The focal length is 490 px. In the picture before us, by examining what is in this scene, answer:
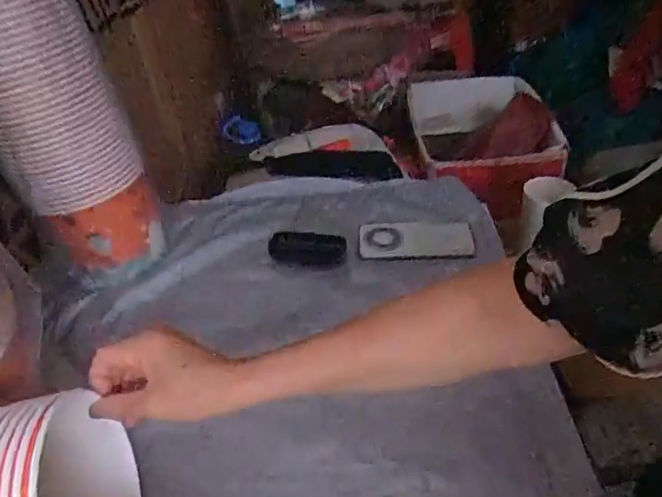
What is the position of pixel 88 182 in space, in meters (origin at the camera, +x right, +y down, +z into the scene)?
(-0.303, -0.083, 0.605)

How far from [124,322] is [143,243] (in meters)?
0.12

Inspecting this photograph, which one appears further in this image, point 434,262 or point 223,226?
point 223,226

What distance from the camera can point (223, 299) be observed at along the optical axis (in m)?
0.67

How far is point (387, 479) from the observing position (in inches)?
18.21

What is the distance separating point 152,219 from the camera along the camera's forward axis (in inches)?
27.53

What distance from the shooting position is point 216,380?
1.301 feet

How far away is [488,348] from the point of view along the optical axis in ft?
1.35

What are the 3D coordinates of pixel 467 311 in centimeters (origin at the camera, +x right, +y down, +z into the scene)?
(10.9, 5.1, 40.2)

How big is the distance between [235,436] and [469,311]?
0.27m

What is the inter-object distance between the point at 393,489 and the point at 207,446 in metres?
0.19

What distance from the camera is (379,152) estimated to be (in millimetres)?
1310

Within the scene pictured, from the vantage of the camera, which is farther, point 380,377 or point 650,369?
point 380,377

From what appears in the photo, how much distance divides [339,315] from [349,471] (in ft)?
0.75

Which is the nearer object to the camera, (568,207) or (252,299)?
(568,207)

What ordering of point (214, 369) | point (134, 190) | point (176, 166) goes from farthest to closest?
point (176, 166) > point (134, 190) > point (214, 369)

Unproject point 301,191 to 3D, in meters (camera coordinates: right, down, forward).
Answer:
(-0.052, -0.098, 0.856)

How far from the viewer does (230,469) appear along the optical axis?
0.48 metres

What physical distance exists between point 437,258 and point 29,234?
0.54 m

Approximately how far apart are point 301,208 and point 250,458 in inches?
17.03

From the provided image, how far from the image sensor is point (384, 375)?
41.0 centimetres

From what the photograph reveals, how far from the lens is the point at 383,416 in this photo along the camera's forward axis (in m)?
0.51

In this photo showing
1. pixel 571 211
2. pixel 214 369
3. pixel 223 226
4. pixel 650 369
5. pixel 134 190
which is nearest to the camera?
pixel 650 369
